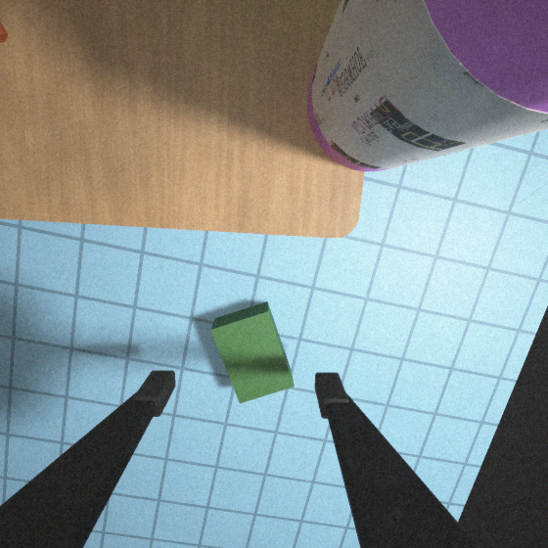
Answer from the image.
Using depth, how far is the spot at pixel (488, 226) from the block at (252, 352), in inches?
roughly 5.2 in
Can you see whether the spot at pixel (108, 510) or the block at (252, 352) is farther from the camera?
the spot at pixel (108, 510)
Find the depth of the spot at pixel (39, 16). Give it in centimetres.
roughly 13.3 cm
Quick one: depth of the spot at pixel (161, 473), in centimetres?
roughly 18.4 cm
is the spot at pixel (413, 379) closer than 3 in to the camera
no
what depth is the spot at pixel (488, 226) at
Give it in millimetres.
roughly 161 mm
